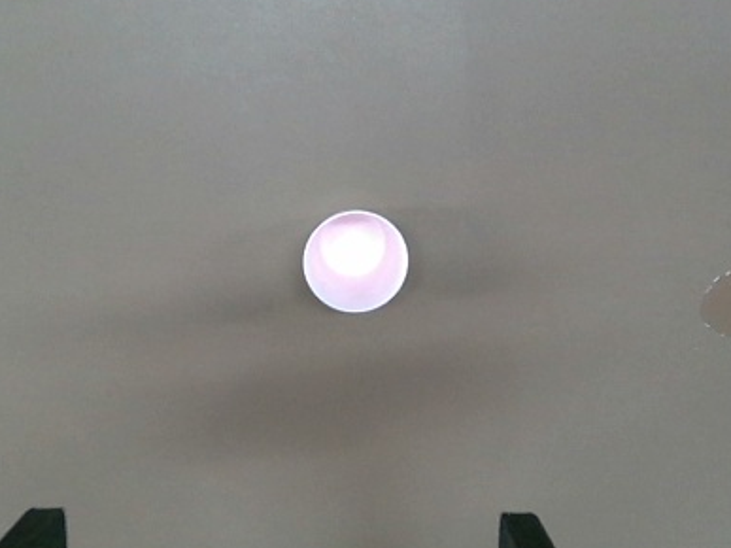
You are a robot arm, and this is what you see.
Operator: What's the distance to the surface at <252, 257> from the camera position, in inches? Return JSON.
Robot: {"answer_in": 24.3}
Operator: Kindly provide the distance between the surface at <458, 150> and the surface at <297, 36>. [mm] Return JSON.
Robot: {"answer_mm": 159}
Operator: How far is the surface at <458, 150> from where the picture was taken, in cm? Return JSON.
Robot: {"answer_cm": 60.4}
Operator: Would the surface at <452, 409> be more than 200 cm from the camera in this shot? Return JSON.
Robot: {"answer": false}
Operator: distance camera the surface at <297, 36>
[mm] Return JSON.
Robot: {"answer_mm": 575}
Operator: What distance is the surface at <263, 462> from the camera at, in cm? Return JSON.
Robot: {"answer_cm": 66.1}
